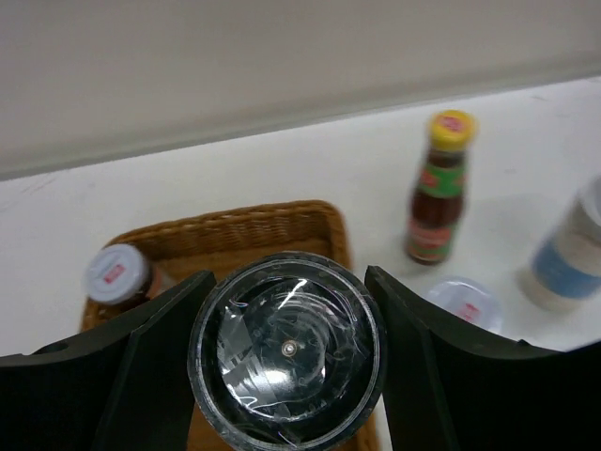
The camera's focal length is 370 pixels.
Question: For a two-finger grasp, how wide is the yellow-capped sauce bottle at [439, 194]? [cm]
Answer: About 3.9 centimeters across.

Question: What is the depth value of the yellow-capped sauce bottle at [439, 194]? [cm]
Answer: Depth: 30.8 centimeters.

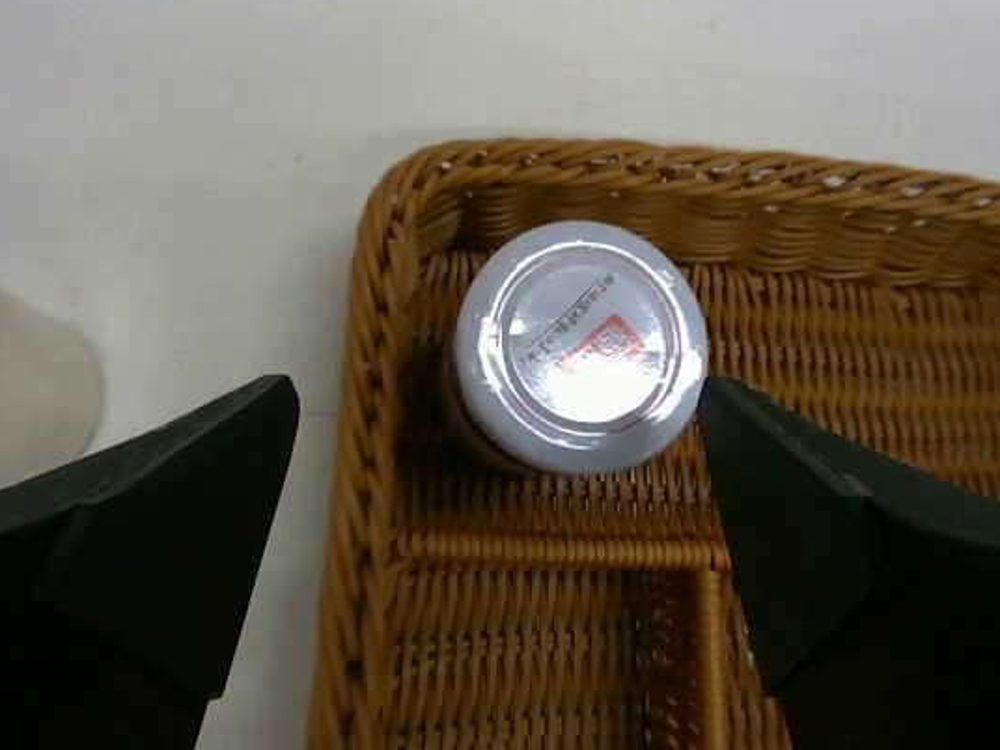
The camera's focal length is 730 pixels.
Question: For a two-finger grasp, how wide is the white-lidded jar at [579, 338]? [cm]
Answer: About 6.2 centimeters across.

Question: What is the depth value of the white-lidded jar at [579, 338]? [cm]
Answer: Depth: 17.4 centimeters.

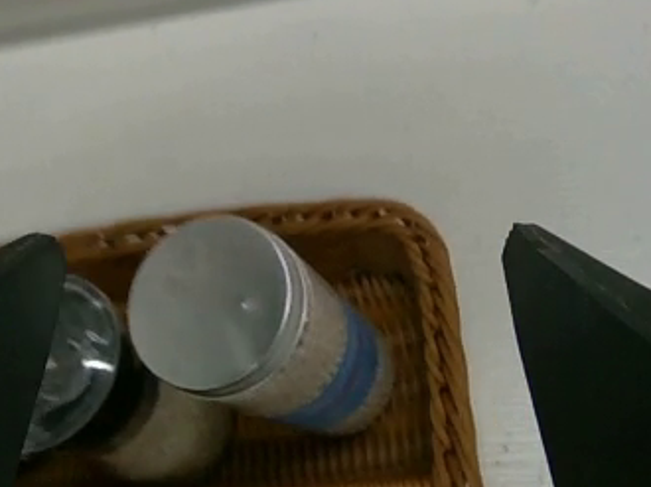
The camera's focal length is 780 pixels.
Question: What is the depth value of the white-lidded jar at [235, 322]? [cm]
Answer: Depth: 25.0 centimeters.

